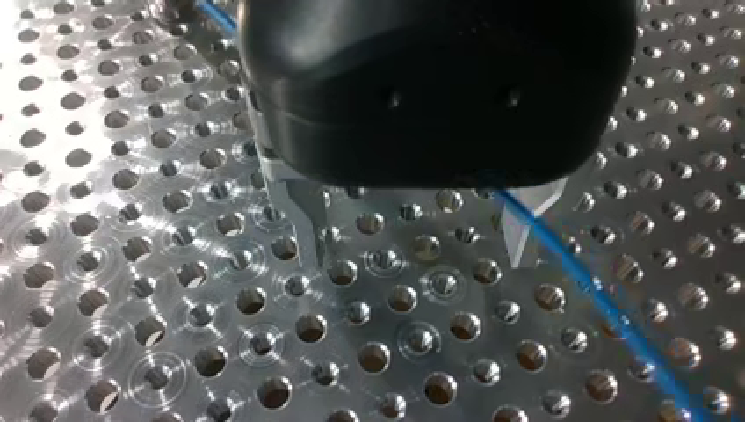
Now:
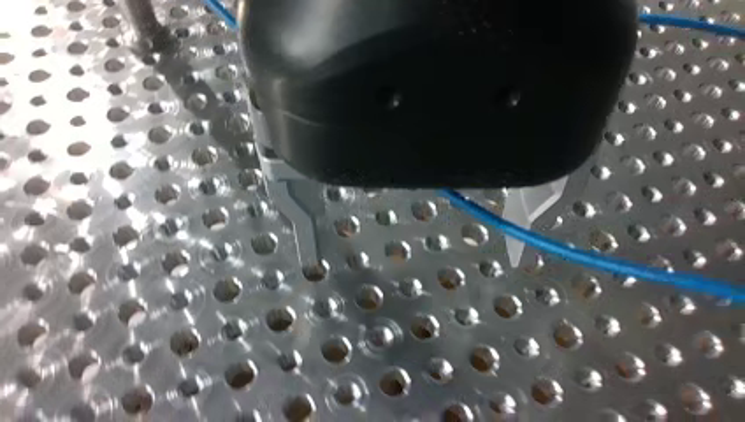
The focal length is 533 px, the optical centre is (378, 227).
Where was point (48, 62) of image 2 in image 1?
[74, 37]
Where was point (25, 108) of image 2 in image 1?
[56, 82]
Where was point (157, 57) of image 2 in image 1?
[184, 27]
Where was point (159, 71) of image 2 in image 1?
[187, 41]
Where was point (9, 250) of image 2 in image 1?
[58, 220]
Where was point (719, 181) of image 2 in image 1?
out of view
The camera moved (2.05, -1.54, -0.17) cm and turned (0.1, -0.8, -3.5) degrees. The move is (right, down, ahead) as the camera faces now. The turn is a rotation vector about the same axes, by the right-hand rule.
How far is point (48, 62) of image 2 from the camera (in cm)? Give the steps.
Match in image 1: (74, 37)
Lens distortion: small
Without the rotation = (74, 37) rotated by (-0.1, 0.8, 3.5) degrees = (96, 22)
Parallax in x = 96 − 48 = 48 px
Pixels from centre = 96 − 378 = -282 px
Depth = (focal length × move right − pixels from centre × move ahead) / parallax = (533 × 2.05 − (-282) × (-0.17)) / 48 = (1092.65 − 47.94) / 48 = 1044.71 / 48 = 21.8 cm
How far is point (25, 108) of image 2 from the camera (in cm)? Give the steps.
Match in image 1: (56, 82)
Lens distortion: small
Without the rotation = (56, 82) rotated by (-0.1, 0.8, 3.5) degrees = (76, 65)
Parallax in x = 76 − 25 = 51 px
Pixels from centre = 76 − 378 = -302 px
Depth = (focal length × move right − pixels from centre × move ahead) / parallax = (533 × 2.05 − (-302) × (-0.17)) / 51 = (1092.65 − 51.34) / 51 = 1041.31 / 51 = 20.4 cm
